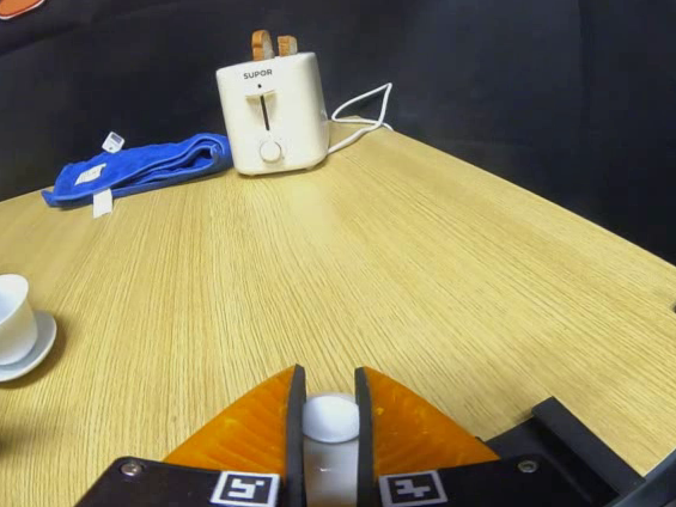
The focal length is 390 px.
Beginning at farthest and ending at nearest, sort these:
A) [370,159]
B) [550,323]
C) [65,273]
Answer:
[370,159] → [65,273] → [550,323]

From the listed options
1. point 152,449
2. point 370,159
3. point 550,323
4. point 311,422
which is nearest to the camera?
point 311,422

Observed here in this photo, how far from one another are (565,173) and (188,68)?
0.803 metres

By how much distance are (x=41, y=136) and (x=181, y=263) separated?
56.6 cm

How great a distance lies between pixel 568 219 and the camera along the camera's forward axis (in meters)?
0.309

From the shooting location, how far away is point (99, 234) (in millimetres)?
399

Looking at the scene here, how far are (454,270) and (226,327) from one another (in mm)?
164

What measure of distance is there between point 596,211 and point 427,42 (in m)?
0.564

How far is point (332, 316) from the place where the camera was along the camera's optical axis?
9.52 inches

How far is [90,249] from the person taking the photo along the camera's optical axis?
36.6 centimetres

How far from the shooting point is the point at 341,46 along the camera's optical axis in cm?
66.5

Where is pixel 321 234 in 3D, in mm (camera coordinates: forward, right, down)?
(342, -15, -19)

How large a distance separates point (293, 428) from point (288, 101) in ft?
1.484

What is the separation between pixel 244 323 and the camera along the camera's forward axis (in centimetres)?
24.2

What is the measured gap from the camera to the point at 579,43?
532mm

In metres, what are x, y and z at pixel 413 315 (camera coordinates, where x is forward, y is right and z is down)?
(0.233, 0.047, 0.044)

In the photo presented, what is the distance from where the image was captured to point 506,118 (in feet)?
2.322

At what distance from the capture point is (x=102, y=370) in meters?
0.202

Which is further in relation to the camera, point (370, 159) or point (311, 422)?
point (370, 159)

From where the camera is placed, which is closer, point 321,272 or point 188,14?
point 321,272

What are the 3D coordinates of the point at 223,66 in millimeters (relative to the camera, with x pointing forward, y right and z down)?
(614, -215, -394)

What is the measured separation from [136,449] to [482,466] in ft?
0.536

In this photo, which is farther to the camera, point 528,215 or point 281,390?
point 528,215
